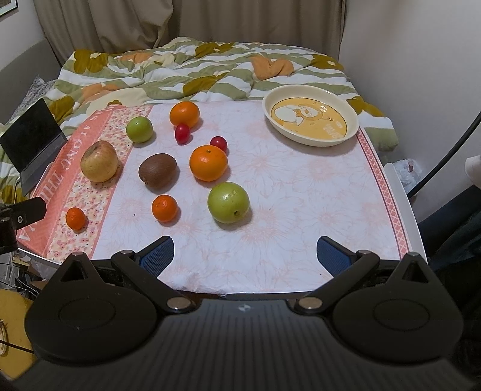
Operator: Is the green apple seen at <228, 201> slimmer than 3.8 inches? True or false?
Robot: True
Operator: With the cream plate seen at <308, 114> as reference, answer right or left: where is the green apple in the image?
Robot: left
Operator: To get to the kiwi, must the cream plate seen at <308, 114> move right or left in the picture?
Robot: left
